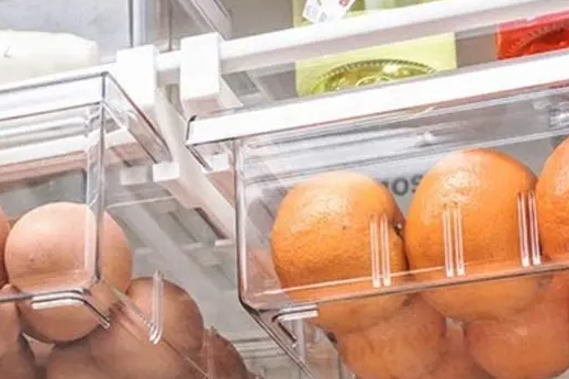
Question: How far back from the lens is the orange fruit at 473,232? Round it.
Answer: 104 cm

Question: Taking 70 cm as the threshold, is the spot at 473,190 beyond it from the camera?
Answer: yes

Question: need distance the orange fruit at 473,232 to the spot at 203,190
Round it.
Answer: 17 cm

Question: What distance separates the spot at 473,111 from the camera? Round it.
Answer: 107 cm

